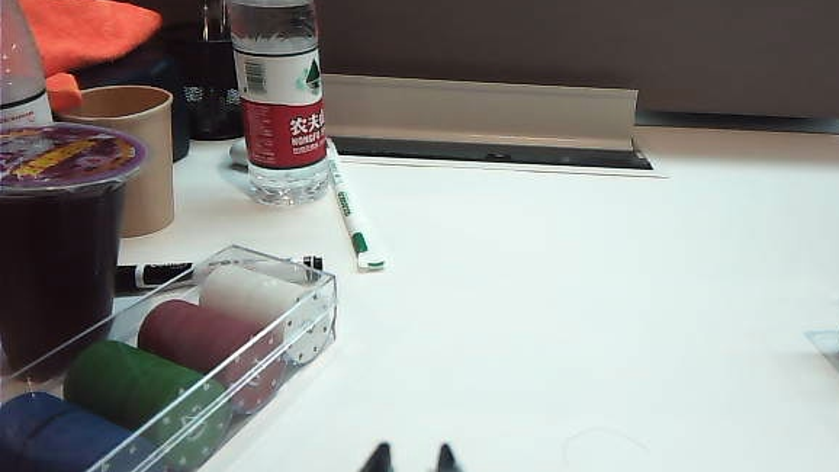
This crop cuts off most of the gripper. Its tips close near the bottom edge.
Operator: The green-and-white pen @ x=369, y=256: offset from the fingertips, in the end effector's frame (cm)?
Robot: Measured from the fingertips in the tool frame, the green-and-white pen @ x=369, y=256 lies 6.9 cm to the left, 17.5 cm down and 32.2 cm forward.
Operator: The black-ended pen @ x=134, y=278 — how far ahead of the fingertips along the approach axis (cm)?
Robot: Along the tool axis, the black-ended pen @ x=134, y=278 sits beyond the tool tip by 27.1 cm.
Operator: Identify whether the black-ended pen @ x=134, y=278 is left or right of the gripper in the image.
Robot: To line up with the black-ended pen @ x=134, y=278, the gripper must shift left.
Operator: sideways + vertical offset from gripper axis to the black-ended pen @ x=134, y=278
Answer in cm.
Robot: To center the black-ended pen @ x=134, y=278 on the tool axis, the gripper moves 20.6 cm to the left and 15.9 cm down.
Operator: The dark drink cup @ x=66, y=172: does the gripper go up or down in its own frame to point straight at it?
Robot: In the tool frame, pointing straight at the dark drink cup @ x=66, y=172 requires the gripper to move down.
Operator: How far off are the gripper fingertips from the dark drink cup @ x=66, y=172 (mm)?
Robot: The gap between the jaw tips and the dark drink cup @ x=66, y=172 is about 281 mm.
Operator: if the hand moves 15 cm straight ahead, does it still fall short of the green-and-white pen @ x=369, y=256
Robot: Yep.
